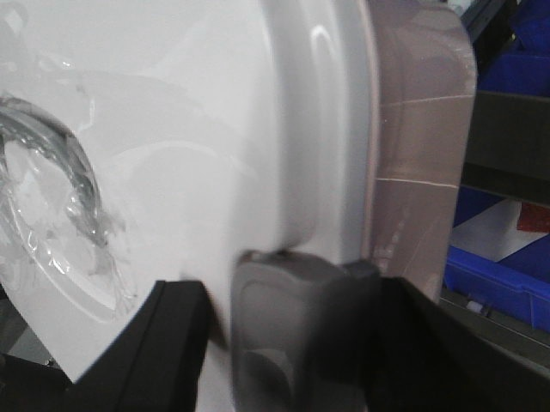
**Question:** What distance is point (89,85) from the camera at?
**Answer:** 11 centimetres

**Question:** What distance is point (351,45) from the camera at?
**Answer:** 8 centimetres

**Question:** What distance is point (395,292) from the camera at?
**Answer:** 9 centimetres

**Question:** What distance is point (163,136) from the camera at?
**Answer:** 10 centimetres

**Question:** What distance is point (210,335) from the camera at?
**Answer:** 11 centimetres

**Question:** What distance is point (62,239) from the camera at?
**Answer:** 16 centimetres

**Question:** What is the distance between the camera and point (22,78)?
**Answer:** 14 centimetres

